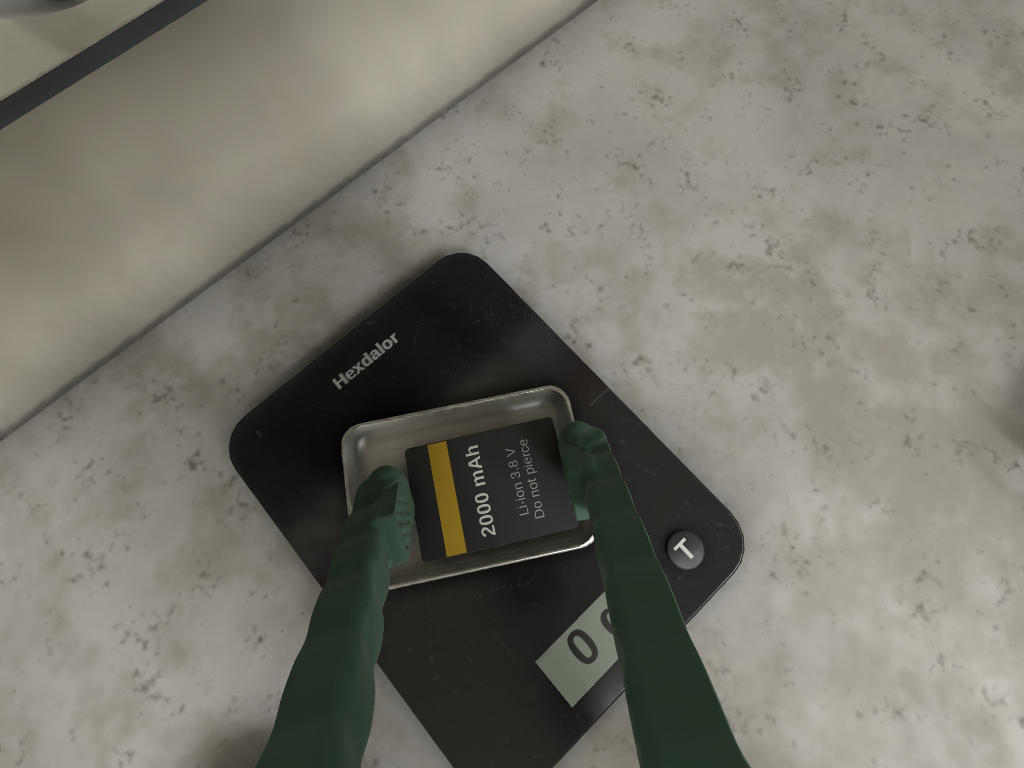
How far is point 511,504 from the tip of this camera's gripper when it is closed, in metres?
0.02

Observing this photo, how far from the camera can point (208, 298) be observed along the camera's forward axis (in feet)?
0.81

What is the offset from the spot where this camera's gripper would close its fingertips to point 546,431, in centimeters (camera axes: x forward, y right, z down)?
(0.4, 2.5, -1.7)

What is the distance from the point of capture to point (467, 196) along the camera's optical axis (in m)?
0.26

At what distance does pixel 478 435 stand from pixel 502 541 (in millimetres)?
43

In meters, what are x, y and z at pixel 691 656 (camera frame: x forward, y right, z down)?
(0.063, 0.027, 0.041)

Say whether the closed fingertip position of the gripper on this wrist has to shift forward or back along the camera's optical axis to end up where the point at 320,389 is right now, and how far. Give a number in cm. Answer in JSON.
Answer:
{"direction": "forward", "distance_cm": 4.6}

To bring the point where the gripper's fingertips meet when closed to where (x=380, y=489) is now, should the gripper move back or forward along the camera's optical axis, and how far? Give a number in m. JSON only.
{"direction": "back", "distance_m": 0.018}

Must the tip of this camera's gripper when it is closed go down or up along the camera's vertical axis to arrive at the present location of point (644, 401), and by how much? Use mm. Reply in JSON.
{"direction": "up", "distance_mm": 27}

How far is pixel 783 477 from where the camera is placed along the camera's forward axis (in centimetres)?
22.0

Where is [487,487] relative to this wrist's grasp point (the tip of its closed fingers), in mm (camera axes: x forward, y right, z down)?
(-1, 1, 6)

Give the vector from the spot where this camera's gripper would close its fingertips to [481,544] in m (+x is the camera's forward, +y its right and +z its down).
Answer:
(-0.005, -0.002, 0.027)

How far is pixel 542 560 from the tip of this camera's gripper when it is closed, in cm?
6.0

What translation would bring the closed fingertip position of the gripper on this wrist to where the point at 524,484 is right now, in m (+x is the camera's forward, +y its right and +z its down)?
(-0.001, 0.016, 0.005)

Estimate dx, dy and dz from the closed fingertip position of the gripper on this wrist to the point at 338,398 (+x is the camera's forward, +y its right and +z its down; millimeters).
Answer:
(45, -80, -29)

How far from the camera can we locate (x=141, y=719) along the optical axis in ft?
0.65

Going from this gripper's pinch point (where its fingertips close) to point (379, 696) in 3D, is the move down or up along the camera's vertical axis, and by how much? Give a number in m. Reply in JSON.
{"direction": "down", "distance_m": 0.115}

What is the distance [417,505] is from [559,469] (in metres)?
0.06

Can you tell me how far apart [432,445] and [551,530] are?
6.0 centimetres

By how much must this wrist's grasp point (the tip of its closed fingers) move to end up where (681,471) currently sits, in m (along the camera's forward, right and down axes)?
(0.035, 0.094, 0.007)
